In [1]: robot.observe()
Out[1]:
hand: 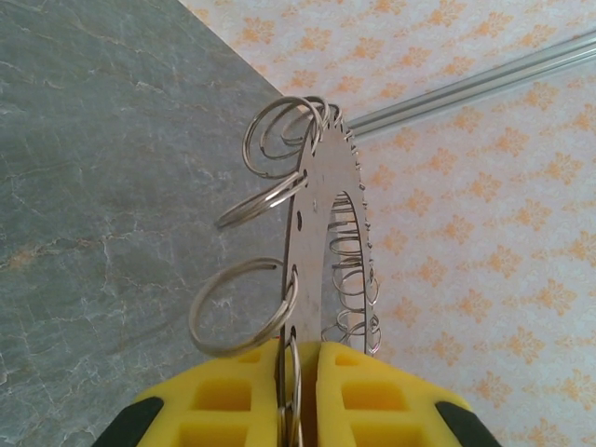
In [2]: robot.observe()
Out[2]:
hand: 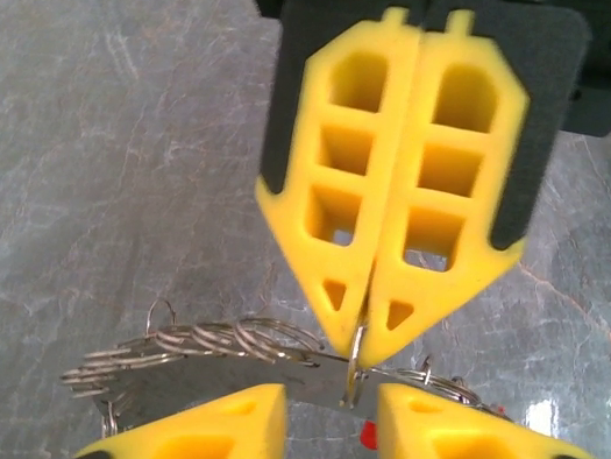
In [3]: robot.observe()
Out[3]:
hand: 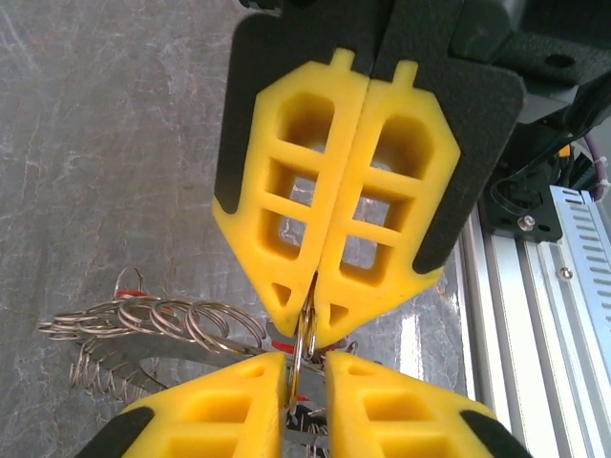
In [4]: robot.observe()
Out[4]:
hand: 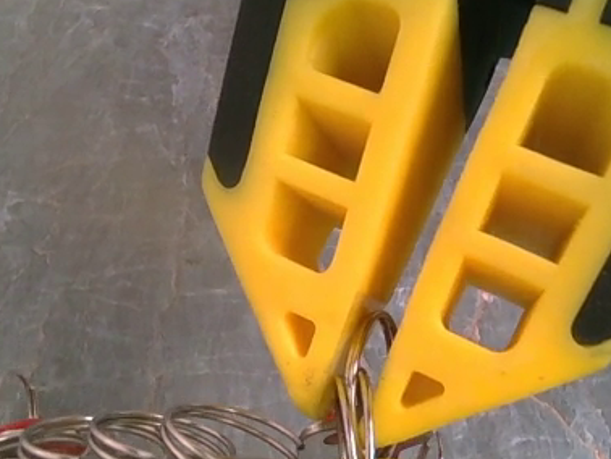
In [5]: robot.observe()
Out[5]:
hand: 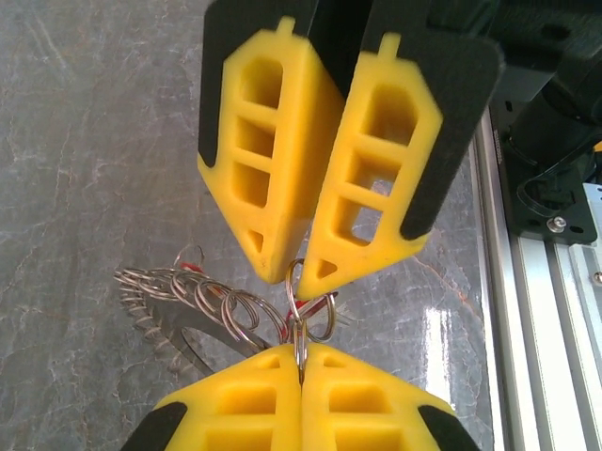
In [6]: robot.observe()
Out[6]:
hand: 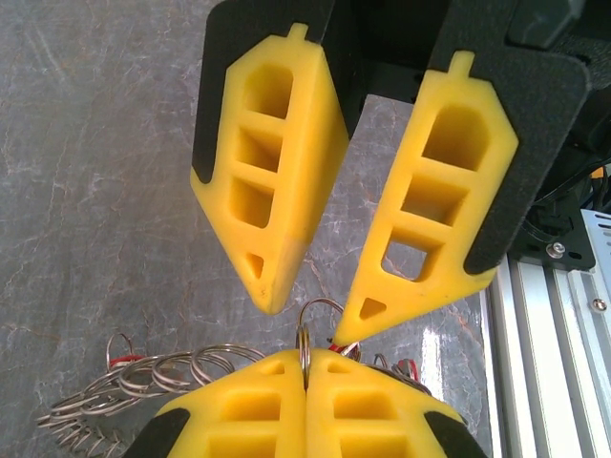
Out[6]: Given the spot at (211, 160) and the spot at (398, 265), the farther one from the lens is the spot at (398, 265).
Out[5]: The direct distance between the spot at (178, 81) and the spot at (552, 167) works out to 0.371 m.
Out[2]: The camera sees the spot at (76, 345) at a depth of 0.253 m.
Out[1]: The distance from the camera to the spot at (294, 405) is 0.071 m.
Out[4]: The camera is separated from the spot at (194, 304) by 0.316 m.
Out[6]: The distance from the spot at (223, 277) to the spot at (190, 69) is 0.264 m.
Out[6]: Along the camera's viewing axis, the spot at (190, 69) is 0.420 m out.
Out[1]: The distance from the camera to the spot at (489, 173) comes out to 0.686 m.
